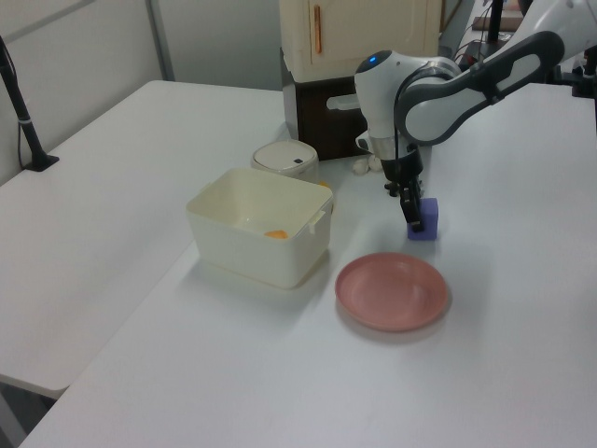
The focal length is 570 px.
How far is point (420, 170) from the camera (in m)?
1.060
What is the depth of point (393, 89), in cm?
95.8
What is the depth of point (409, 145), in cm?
101.6
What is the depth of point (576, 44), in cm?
81.2
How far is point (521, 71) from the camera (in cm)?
81.9
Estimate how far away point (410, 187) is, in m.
1.065
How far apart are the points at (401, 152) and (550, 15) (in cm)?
32.2
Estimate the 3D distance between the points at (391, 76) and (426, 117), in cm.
12.4
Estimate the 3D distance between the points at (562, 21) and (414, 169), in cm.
34.9
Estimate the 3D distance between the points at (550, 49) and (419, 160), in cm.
31.2
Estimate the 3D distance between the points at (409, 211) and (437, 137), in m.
0.207
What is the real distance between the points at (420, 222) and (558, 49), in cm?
41.6
